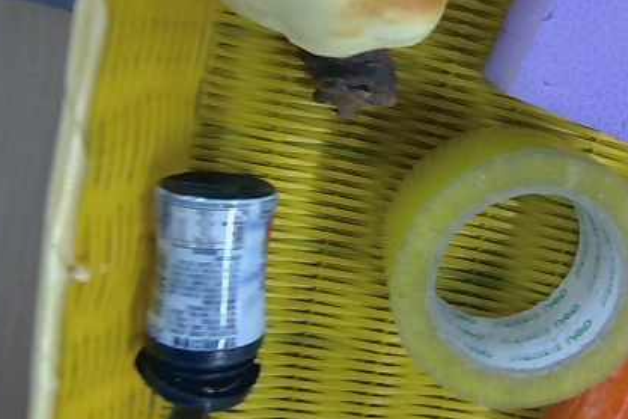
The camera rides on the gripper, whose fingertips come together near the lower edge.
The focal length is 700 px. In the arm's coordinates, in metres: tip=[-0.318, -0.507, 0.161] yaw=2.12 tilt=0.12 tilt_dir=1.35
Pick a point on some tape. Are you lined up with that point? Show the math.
Tape: at (533, 357)
Going straight down, the gripper lands at: (361, 221)
Error right in the picture ≈ 0.068 m
Error up in the picture ≈ -0.052 m
Picture right, in the arm's axes = (cos(yaw), sin(yaw)) = (cos(2.12), sin(2.12)) = (-0.522, 0.853)
Picture up, in the arm's axes = (-sin(yaw), cos(yaw)) = (-0.853, -0.522)
Move = error right × picture right + error up × picture up = 0.068 × (-0.522, 0.853) + (-0.052) × (-0.853, -0.522) = (0.009, 0.085) m
Goal = tip + move = (-0.318, -0.507) + (0.009, 0.085) = (-0.309, -0.422) m
Distance to move = √(0.009² + 0.085²) = 0.085 m
Lined up (within 0.02 m)? 0.085 ≥ 0.02, so no
